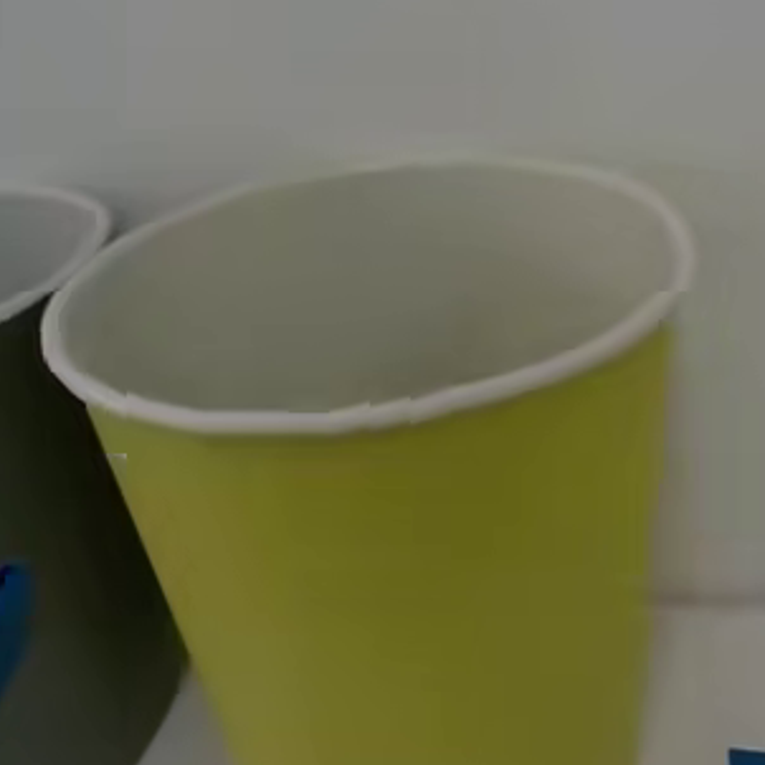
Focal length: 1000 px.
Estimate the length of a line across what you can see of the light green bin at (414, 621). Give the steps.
Physical size ≈ 16.4 cm
Edge pixels: (130, 507), (649, 567)
Size in pixels = √((649 − 130)² + (567 − 507)²) = 522 px
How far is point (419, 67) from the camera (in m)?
0.401
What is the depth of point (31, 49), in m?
0.430
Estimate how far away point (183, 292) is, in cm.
38.3
